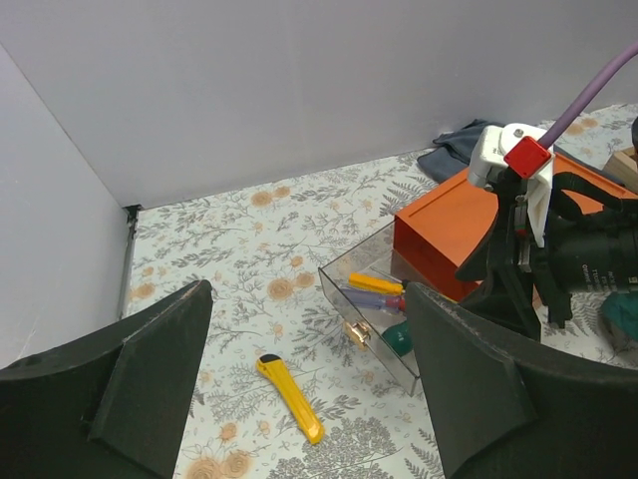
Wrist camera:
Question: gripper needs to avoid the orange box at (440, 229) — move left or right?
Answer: left

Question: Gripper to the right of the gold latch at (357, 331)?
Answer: no

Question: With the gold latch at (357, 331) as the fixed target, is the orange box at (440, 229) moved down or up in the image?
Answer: down

